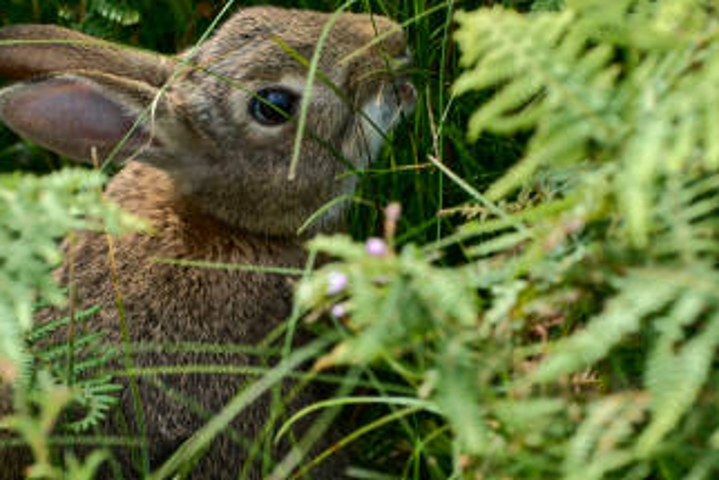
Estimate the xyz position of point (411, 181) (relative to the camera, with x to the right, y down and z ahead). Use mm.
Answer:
(164, -183, 4801)

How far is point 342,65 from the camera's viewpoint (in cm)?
506

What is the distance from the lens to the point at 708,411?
2.80 metres

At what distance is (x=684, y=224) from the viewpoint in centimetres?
277

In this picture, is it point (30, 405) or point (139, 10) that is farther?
point (139, 10)

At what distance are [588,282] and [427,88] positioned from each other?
1851 millimetres

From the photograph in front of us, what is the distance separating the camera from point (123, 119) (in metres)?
5.05

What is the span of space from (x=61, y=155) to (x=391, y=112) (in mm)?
1122

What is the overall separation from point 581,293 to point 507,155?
1774 mm

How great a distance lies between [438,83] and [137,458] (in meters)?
1.53

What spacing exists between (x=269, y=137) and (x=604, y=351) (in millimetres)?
2714

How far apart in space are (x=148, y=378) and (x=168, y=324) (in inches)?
11.0

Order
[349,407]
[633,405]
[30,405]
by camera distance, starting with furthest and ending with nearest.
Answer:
1. [349,407]
2. [30,405]
3. [633,405]

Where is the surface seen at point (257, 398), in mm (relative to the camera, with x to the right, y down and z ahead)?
(-308, 481, 4600)

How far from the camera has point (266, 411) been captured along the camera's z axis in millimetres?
4598

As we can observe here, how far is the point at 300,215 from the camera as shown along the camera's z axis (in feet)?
17.4

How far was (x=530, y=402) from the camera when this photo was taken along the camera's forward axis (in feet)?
9.12

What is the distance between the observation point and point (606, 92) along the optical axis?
286 centimetres

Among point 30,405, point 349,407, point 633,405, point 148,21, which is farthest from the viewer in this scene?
point 148,21

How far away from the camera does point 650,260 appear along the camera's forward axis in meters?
2.82

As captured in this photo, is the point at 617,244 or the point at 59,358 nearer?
the point at 617,244

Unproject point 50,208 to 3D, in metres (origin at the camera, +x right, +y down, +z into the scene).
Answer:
(-0.60, -0.06, 2.90)
